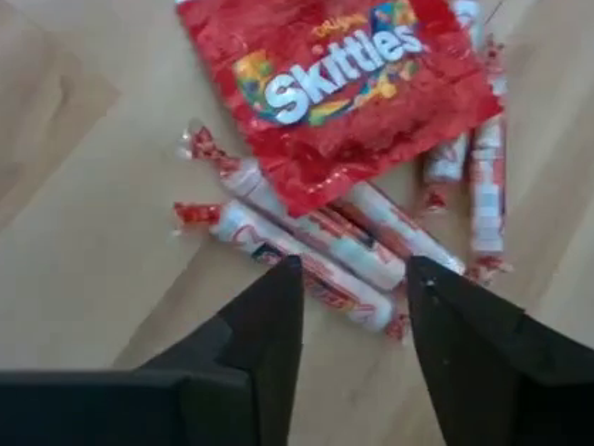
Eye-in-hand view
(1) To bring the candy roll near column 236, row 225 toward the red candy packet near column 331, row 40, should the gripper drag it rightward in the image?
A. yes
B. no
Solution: A
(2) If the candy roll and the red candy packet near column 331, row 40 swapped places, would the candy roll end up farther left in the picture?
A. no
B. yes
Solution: A
